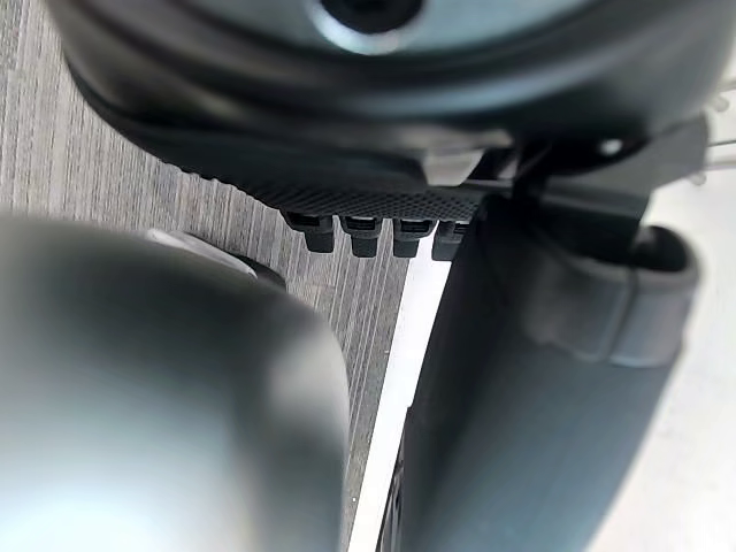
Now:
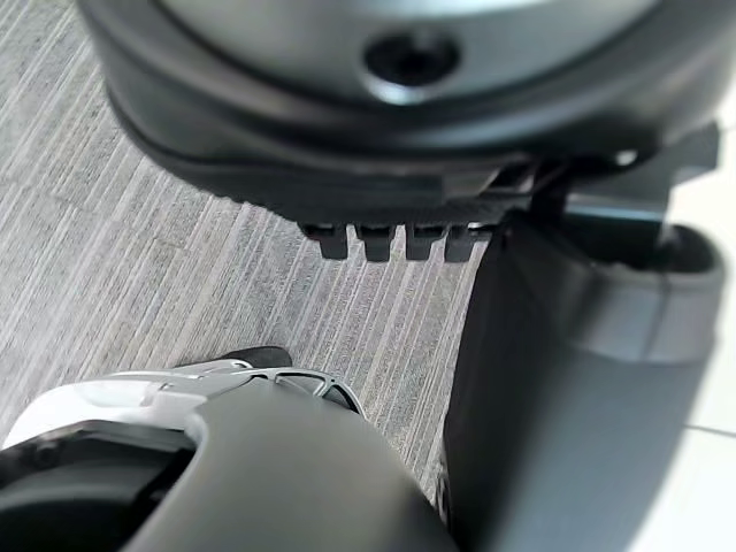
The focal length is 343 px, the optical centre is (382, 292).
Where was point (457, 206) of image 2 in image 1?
on the gripper
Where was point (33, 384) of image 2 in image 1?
out of view
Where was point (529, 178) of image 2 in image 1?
on the gripper
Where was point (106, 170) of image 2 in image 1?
out of view
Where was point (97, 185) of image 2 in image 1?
out of view
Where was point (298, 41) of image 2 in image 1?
out of view
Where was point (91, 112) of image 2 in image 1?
out of view
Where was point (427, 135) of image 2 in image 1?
moved
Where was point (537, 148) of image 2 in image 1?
on the gripper
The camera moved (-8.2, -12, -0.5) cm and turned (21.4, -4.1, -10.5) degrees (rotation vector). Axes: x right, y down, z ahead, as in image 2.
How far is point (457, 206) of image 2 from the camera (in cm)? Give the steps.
Match in image 1: it moves with the camera, so can't triangulate
Depth ≈ 6.7 cm
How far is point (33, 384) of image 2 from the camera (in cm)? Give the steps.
Match in image 1: out of view, so can't triangulate
Depth ≈ 50.8 cm
